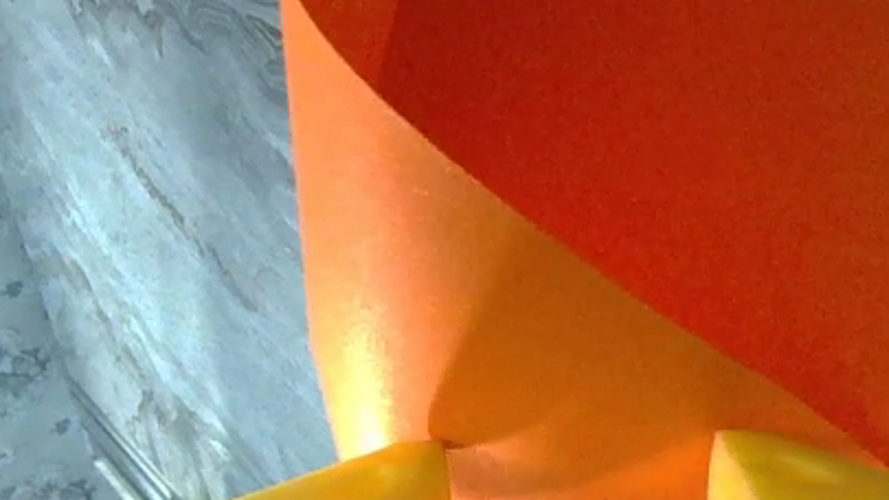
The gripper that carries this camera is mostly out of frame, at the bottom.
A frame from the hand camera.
left-right and up-down from the gripper's centerline to the paper at (681, 20)	right: 1.3cm, then up: 4.1cm
